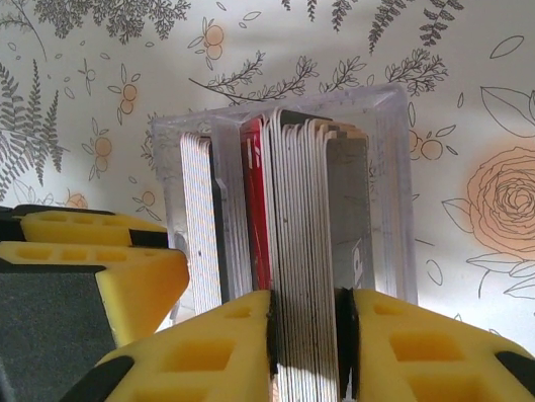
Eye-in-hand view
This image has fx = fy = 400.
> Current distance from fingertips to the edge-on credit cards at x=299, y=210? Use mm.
25 mm
